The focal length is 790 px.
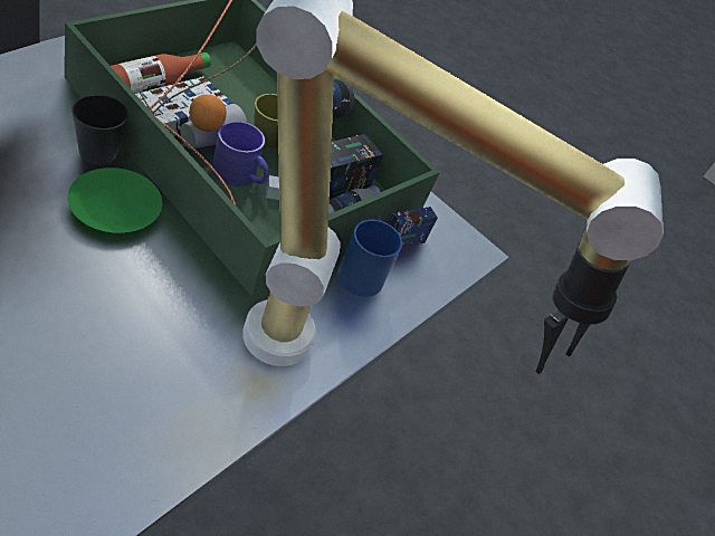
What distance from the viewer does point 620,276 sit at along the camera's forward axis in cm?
98.2

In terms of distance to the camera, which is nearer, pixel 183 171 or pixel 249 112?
pixel 183 171

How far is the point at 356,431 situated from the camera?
6.646 ft

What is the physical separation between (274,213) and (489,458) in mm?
1024

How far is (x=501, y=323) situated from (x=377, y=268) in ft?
3.94

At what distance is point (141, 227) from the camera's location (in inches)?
50.77

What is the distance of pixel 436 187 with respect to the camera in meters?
2.76

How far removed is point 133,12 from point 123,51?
0.08 metres

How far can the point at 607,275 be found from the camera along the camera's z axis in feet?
3.19

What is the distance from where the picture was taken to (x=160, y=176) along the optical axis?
4.476 ft

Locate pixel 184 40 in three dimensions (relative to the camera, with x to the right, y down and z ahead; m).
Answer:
(-0.354, -0.466, 1.629)

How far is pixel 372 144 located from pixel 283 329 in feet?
1.51

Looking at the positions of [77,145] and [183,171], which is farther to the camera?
[77,145]

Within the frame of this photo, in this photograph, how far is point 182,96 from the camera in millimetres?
1497

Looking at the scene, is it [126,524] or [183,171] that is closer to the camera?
[126,524]

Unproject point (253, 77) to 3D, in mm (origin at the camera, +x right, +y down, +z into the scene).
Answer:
(-218, -398, 1662)

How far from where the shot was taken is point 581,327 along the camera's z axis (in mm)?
1112

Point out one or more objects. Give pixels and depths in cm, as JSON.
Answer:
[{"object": "mug", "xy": [364, 265], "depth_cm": 129.6}, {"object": "box", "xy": [413, 225], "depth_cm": 141.4}, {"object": "plate", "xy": [114, 200], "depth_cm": 133.1}, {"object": "bottle", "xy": [158, 70], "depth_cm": 150.6}]
